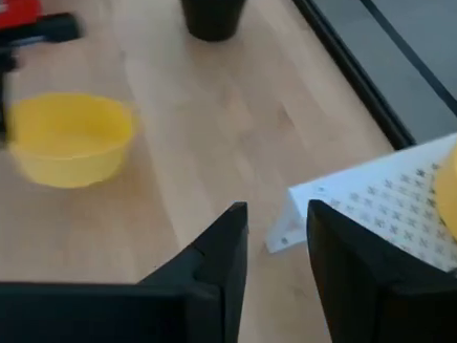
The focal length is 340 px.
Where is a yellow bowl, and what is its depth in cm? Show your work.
Location: (70, 127)
Edges: (72, 93), (72, 187)
Span in the image = 187 - 93 = 94 px
True span ≈ 9.2 cm
Depth = focal length · true span / span in the image = 340 · 9.2 / 94 = 33.3 cm
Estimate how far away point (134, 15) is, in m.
0.53
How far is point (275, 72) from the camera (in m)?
0.49
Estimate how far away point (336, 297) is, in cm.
8.0
